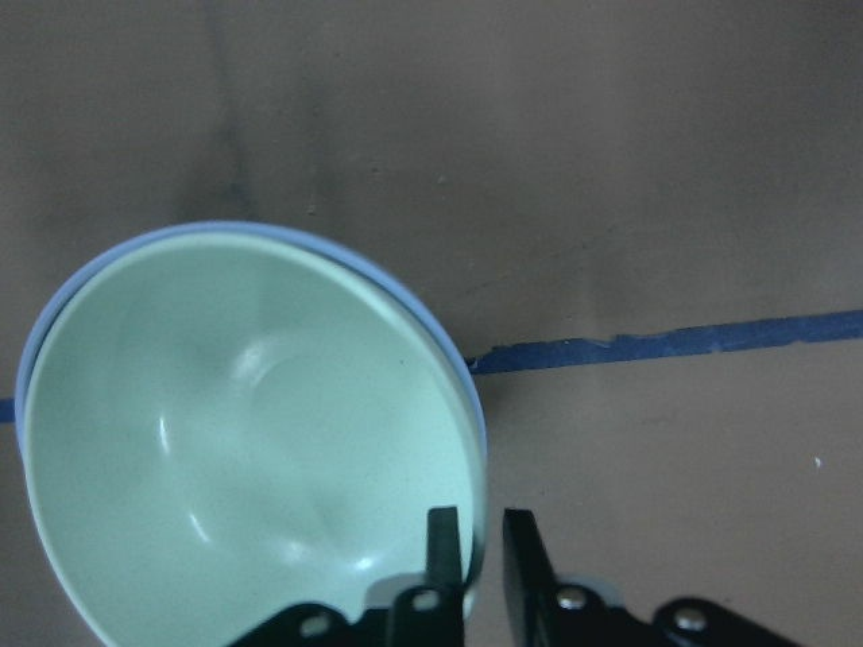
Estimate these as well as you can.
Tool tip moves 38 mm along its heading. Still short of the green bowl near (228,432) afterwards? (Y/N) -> Y
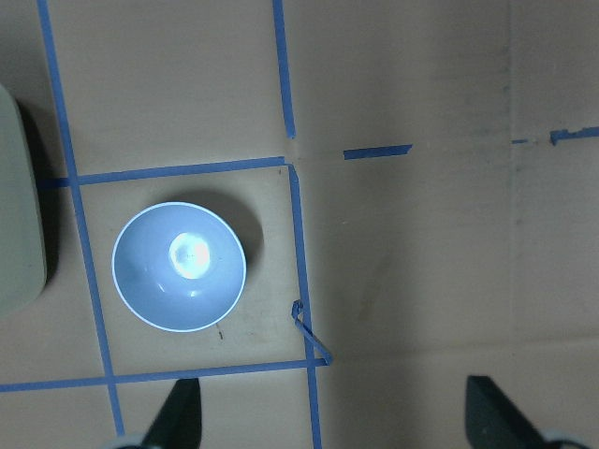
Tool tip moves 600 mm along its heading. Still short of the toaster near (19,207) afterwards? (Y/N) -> N
